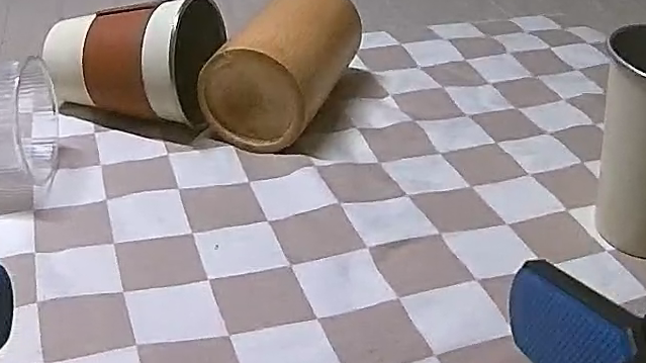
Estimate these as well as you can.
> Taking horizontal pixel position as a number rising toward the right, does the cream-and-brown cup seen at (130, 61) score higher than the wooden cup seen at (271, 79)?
No.
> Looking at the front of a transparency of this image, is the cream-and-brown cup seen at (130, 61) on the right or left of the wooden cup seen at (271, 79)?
Left.
